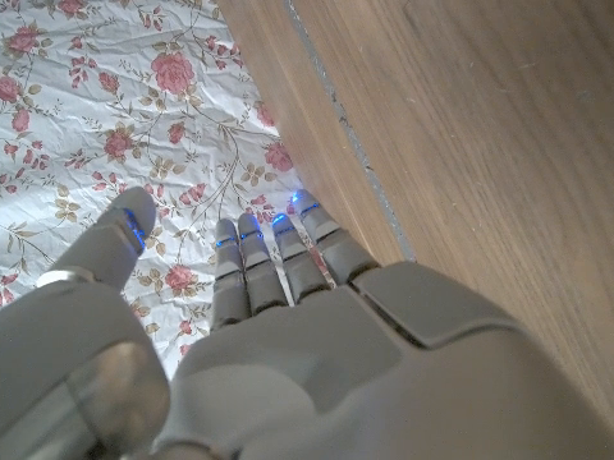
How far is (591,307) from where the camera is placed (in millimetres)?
190

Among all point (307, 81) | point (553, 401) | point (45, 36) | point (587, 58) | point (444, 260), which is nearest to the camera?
point (553, 401)

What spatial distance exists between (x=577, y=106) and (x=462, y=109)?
58mm

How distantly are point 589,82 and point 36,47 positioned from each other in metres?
0.797

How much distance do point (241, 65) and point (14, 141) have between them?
470 mm

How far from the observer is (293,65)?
0.390 m

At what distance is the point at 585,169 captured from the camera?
0.162 metres

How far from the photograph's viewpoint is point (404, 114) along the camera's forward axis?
0.819 feet

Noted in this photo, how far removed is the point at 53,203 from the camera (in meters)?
0.475

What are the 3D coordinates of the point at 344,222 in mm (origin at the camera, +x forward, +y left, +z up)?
(471, -55, 10)

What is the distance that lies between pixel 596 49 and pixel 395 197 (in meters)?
0.180

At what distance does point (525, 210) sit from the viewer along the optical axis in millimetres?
198

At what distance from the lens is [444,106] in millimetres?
213

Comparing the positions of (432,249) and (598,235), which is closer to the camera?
(598,235)

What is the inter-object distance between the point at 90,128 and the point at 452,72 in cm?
62.0

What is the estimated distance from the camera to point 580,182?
166 millimetres

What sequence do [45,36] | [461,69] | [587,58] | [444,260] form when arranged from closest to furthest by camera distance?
[587,58]
[461,69]
[444,260]
[45,36]

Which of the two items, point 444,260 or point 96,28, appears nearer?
point 444,260

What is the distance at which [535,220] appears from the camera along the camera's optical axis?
0.640 ft

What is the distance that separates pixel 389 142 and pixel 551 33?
0.137 meters

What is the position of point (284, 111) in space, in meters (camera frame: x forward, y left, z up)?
(0.495, 0.042, 0.186)

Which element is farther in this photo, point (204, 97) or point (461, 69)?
point (204, 97)

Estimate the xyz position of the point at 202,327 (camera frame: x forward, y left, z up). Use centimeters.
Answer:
(48.7, 18.8, -16.1)
